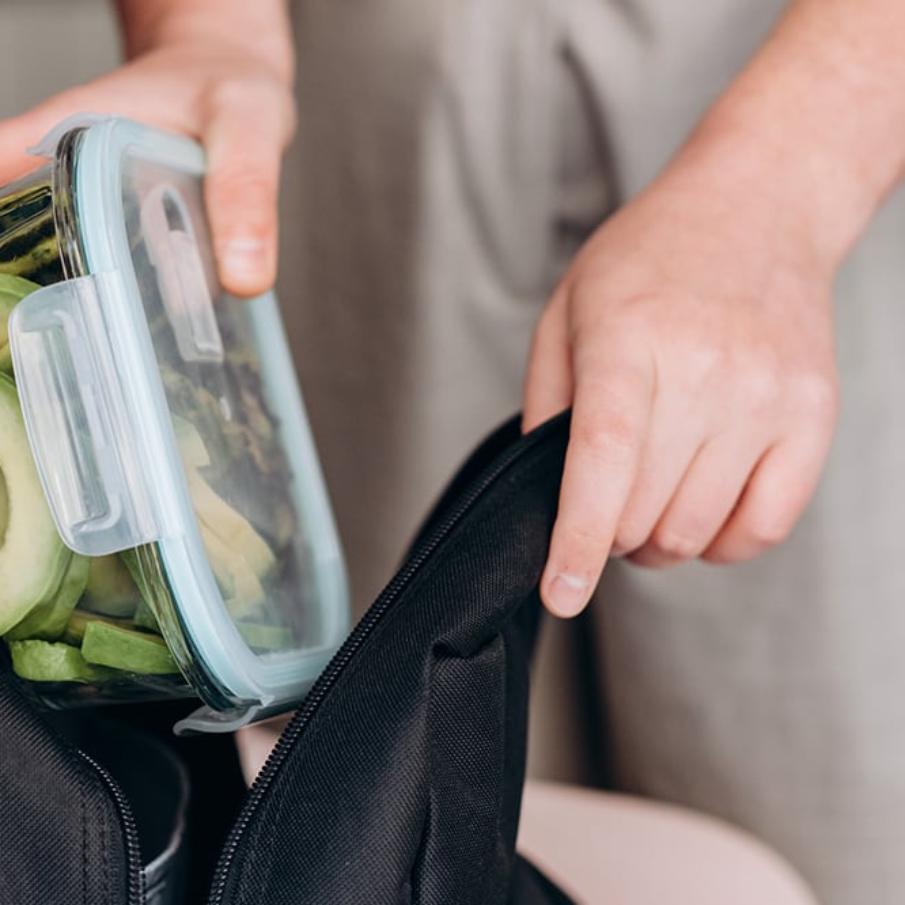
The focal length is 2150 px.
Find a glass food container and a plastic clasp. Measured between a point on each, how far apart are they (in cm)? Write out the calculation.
Glass food container: pixel (112, 436), depth: about 53.3 cm
Plastic clasp: pixel (79, 416), depth: about 53.6 cm
Difference in the image plane: about 1.0 cm
Depth difference = 53.6 - 53.3 = 0.3 cm
Straight-line distance = sqrt(difference in the image plane^2 + depth difference^2) = sqrt(1.0^2 + 0.3^2) = 1.0 cm
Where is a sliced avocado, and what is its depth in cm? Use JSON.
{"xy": [25, 498], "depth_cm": 54.5}
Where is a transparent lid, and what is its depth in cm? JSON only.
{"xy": [180, 421], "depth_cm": 56.9}
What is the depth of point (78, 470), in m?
0.534
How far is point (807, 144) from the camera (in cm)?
69.6
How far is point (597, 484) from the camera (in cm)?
58.8
